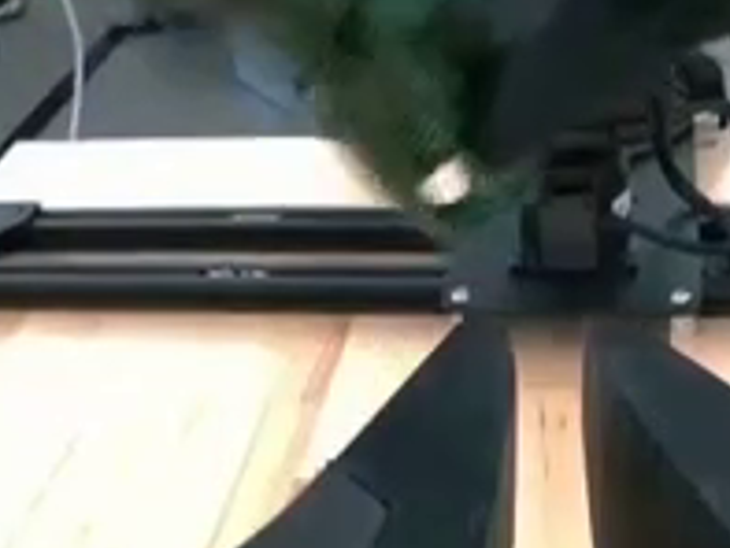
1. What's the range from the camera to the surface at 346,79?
14.9 cm
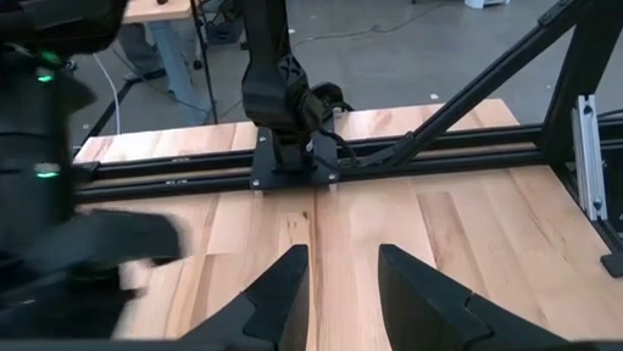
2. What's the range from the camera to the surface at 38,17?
19.8 cm
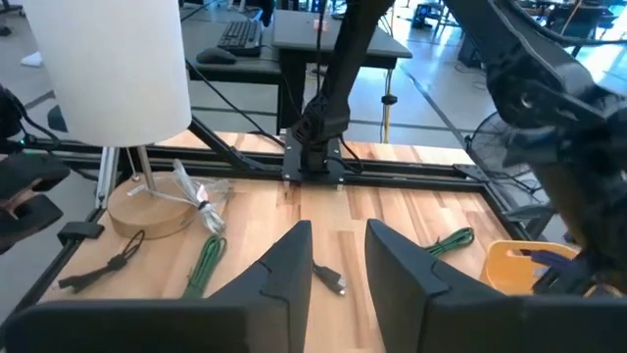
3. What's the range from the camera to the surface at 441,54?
517.5 cm
